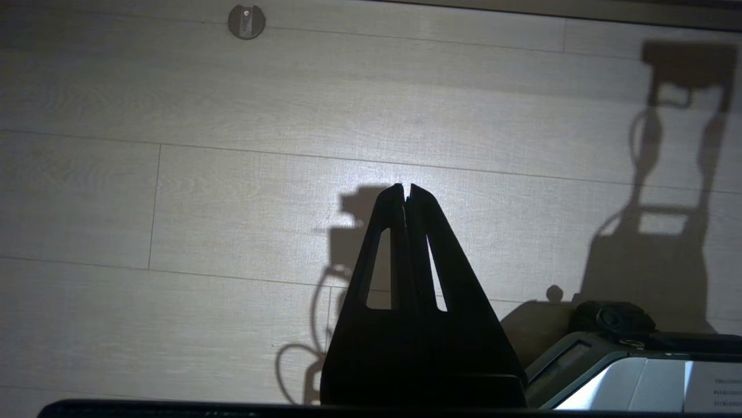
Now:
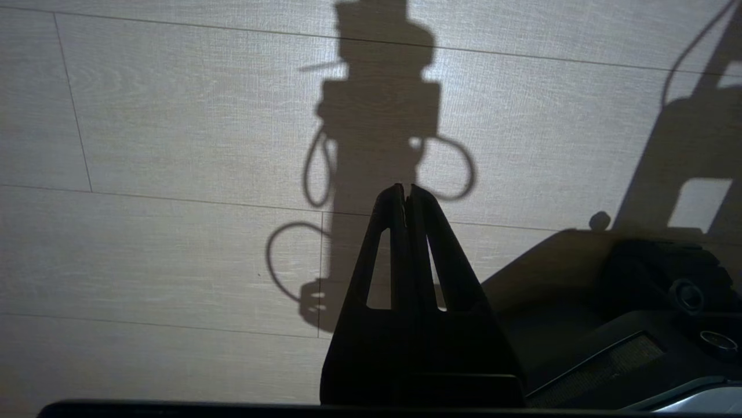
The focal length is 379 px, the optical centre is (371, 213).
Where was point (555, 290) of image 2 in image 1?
[530, 359]
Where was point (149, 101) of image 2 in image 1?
[210, 200]
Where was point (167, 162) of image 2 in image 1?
[214, 245]
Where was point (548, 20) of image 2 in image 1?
[486, 148]
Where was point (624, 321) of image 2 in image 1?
[566, 339]
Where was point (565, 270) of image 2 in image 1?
[535, 339]
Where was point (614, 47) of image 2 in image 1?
[534, 164]
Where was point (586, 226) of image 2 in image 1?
[545, 298]
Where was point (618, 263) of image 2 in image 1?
[574, 326]
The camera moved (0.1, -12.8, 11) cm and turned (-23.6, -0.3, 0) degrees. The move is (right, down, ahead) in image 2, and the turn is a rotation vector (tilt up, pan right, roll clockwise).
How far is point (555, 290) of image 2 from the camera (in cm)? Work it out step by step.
Same point in image 1: (530, 359)
Lens distortion: small
Corrected for the turn = (530, 359) rotated by (23.6, 0.3, 0) degrees = (522, 196)
Parallax in y = 196 - 290 = -94 px
Pixels from centre = 196 - 213 = -17 px
Depth = (focal length · move down - pixels from centre · move ahead) / parallax = (379 · (-12.8) - (-17) · 11) / (-94) = (-4851.2 - (-187)) / (-94) = -4664.2 / (-94) = 49.6 cm
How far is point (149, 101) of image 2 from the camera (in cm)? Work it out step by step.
Same point in image 1: (210, 200)
Lens distortion: small
Corrected for the turn = (210, 200) rotated by (23.6, 0.3, 0) degrees = (195, 32)
Parallax in y = 32 - 101 = -69 px
Pixels from centre = 32 - 213 = -181 px
Depth = (focal length · move down - pixels from centre · move ahead) / parallax = (379 · (-12.8) - (-181) · 11) / (-69) = (-4851.2 - (-1991)) / (-69) = -2860.2 / (-69) = 41.5 cm
